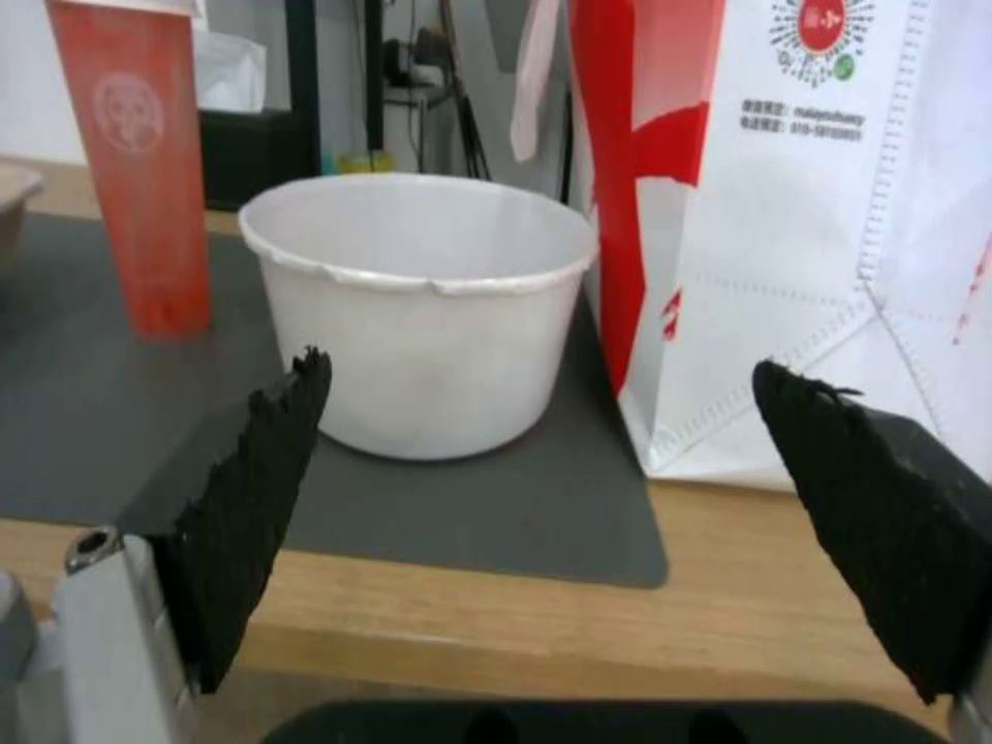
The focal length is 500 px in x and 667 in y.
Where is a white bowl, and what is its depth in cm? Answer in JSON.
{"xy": [420, 309], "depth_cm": 25.2}
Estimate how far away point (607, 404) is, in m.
0.371
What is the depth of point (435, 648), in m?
0.212
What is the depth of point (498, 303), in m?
0.261
